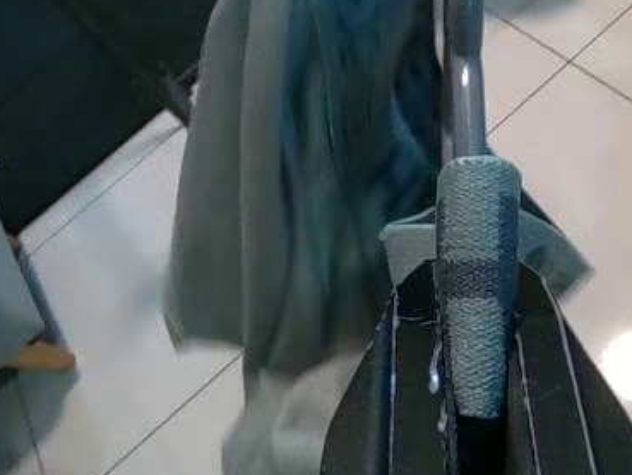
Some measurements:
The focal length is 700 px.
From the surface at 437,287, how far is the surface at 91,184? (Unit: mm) My estimate is 1298 mm.
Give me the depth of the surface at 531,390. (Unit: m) That's 0.073 m.
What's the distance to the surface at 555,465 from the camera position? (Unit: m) The depth is 0.066 m.
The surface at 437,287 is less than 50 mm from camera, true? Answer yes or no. No.
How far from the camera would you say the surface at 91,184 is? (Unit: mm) Somewhere near 1310 mm.
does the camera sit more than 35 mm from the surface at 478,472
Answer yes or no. Yes.
